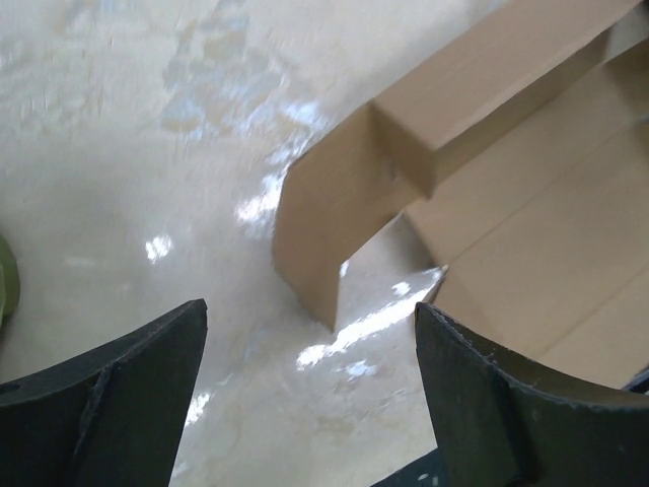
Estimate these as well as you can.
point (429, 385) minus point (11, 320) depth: -9.7 centimeters
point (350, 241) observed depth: 24.5 centimeters
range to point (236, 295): 24.6 centimeters
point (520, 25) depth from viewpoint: 18.1 centimeters
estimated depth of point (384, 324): 26.0 centimeters
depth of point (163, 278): 24.0 centimeters
